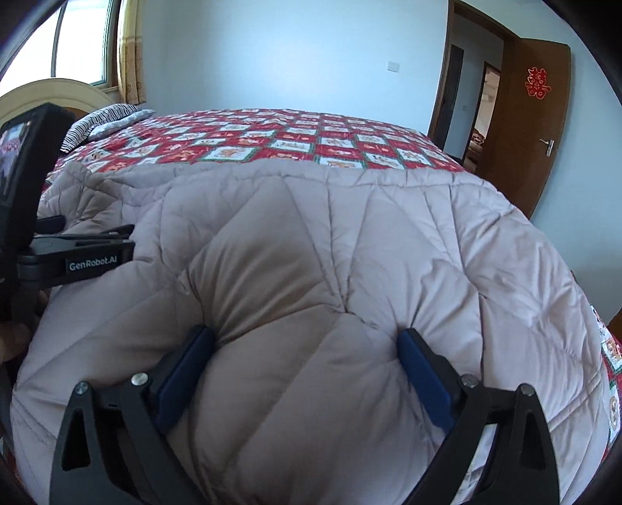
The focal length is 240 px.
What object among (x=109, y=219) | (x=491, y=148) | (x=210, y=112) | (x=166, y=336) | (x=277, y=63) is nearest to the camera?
(x=166, y=336)

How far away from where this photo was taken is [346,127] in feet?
2.337

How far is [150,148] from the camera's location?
0.453 metres

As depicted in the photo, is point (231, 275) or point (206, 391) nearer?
point (206, 391)

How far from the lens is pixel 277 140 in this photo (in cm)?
47.1

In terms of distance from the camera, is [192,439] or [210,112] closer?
[192,439]

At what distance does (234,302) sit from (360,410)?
71 mm

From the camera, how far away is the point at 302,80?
4.984ft

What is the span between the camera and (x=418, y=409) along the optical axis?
0.252 ft

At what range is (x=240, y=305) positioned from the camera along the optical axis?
0.105 meters

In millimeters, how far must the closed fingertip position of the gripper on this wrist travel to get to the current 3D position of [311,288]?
33

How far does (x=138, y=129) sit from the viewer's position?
750 millimetres

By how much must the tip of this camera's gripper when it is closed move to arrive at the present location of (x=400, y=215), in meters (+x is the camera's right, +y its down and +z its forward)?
(0.059, -0.068, 0.010)

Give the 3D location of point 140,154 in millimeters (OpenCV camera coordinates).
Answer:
(-388, -262, 421)

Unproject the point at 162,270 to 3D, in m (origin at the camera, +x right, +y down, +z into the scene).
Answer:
(-0.073, 0.003, 0.107)

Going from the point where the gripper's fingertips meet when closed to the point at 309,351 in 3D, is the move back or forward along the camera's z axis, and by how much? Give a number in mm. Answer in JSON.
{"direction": "back", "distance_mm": 37}

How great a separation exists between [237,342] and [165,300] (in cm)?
4.1

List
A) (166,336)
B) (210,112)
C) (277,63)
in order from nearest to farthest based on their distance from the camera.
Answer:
(166,336) → (210,112) → (277,63)

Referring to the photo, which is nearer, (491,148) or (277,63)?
(277,63)

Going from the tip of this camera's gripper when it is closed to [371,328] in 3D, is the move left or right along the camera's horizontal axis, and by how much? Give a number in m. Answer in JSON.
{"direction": "right", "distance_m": 0.029}

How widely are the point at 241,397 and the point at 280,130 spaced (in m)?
0.623

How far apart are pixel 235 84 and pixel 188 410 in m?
2.240

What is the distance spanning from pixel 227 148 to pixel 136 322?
401 mm

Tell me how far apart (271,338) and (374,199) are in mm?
109

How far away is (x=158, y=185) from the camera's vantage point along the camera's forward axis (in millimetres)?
169

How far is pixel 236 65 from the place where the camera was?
1417 mm

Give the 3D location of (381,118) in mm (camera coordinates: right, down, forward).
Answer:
(657, -1261, 1682)
